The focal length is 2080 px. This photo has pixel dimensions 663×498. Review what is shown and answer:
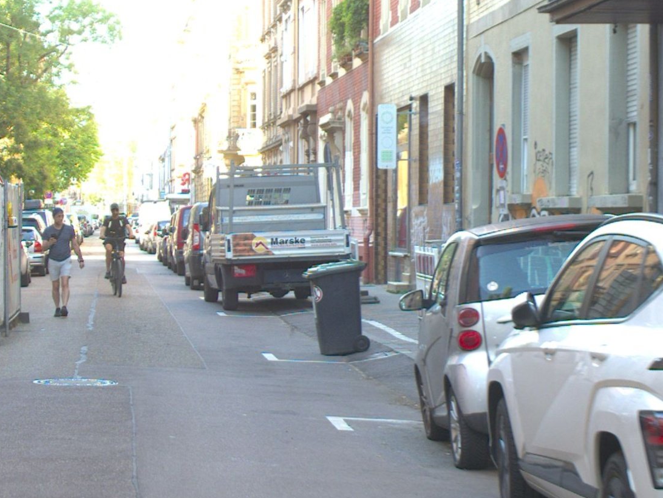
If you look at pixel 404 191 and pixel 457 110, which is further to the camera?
pixel 404 191

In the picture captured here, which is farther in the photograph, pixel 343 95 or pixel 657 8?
pixel 343 95

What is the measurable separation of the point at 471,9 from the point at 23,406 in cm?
2035

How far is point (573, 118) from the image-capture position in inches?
1069

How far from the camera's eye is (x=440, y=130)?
38.8m

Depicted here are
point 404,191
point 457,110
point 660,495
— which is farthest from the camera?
point 404,191

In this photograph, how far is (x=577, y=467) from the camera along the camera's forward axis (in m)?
9.52

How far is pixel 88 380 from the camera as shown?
18585mm

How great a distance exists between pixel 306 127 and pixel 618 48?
4108 centimetres

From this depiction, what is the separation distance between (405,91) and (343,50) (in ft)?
44.4

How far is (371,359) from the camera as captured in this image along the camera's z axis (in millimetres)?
23265

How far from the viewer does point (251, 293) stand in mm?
35214

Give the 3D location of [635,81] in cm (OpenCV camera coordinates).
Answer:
(348, -190, 2396)

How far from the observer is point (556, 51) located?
28.2 meters

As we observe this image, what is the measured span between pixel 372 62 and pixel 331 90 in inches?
411

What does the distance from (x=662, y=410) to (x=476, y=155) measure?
2605 centimetres

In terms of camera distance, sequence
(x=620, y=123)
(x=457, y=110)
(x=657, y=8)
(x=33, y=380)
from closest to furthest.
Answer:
(x=33, y=380), (x=657, y=8), (x=620, y=123), (x=457, y=110)

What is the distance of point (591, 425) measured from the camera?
8.91 meters

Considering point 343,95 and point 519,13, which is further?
point 343,95

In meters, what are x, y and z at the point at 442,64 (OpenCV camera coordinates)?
(2.05, -3.38, 38.62)

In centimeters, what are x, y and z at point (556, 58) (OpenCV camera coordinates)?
(302, -254, 2809)

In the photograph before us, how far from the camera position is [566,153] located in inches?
1075

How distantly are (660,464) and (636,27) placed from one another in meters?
16.8
